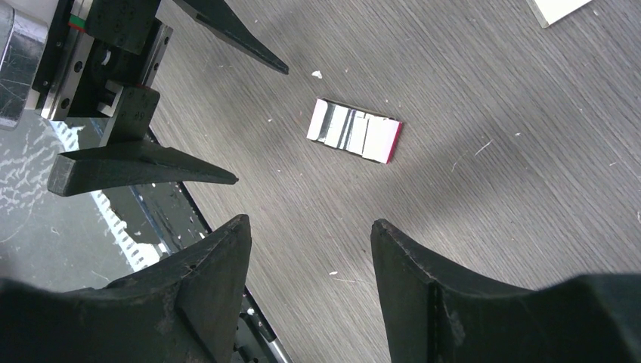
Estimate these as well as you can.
the point at column 534, row 161 depth (from camera):
24.2 centimetres
the point at column 187, row 162 camera distance:
23.9 centimetres
straight-line distance the point at column 186, row 336 to the point at column 392, row 80:
25.0 centimetres
the point at column 186, row 336 distance from viewpoint:
7.6 centimetres
the point at column 392, row 80 camera depth:
27.2 centimetres
